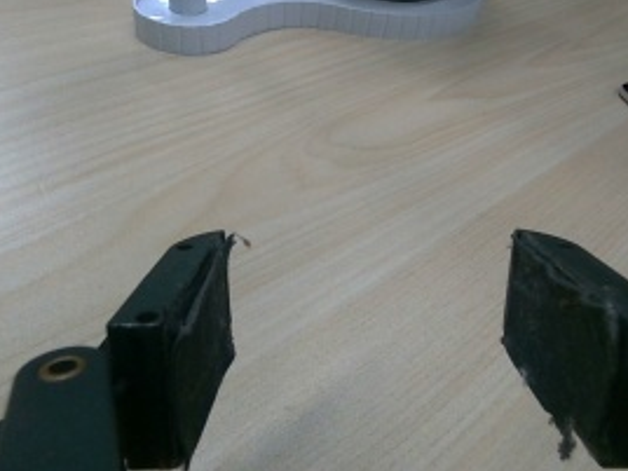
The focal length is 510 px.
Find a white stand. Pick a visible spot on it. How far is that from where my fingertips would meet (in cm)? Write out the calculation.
Where the fingertips would meet: pixel (371, 263), depth ≈ 11.4 cm
White stand: pixel (198, 12), depth ≈ 26.9 cm
Ahead = object depth - fingertip depth = 26.9 - 11.4 = 15.5 cm
Right of the fingertips ≈ -7.9 cm
Down from the fingertips ≈ -12.3 cm
Total distance = √(ahead² + right² + down²) = √(15.5² + (-7.9)² + (-12.3)²) = 21.3 cm
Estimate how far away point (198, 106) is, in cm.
23.4
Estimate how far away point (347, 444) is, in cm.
13.6
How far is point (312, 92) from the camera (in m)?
0.26
